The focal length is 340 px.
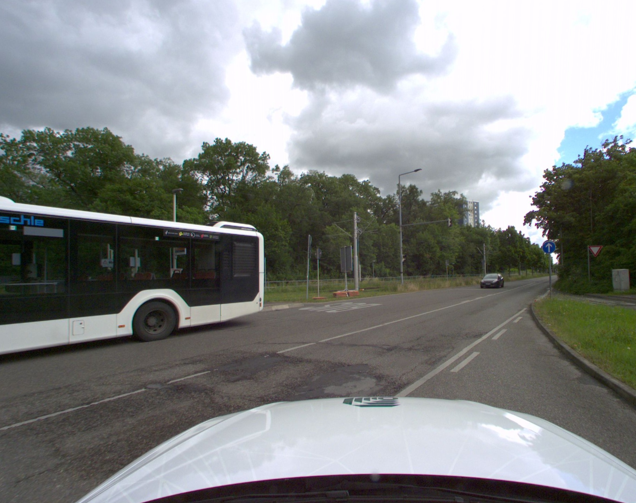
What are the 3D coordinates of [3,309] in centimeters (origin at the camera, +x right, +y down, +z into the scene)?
(-543, 104, 677)

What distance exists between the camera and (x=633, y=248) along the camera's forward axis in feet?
57.4

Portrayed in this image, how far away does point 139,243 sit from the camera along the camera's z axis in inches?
411

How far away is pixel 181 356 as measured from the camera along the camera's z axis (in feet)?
22.7

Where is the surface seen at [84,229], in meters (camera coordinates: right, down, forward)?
(-4.66, -0.41, 7.69)

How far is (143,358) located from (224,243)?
404 centimetres

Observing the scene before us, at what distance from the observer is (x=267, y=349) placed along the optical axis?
7.15m

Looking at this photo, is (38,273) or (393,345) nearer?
(393,345)

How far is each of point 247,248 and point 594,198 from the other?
97.1 feet

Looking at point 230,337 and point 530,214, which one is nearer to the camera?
point 230,337

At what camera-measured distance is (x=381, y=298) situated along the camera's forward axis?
20.0m

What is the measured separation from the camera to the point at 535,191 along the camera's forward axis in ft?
107

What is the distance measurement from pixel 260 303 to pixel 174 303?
2568mm

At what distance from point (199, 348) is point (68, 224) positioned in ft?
11.4

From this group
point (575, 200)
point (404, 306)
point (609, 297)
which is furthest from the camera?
point (575, 200)

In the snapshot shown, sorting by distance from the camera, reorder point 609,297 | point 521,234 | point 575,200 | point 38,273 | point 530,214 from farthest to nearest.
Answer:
point 521,234, point 530,214, point 575,200, point 609,297, point 38,273

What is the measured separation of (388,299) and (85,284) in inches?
580

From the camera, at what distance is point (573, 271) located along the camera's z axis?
2284cm

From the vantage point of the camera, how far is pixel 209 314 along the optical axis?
9.66 m

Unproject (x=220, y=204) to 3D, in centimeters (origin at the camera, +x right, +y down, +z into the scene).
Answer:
(-1753, -855, 6697)

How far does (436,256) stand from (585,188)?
42.4 meters

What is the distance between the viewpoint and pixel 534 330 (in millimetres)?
7989
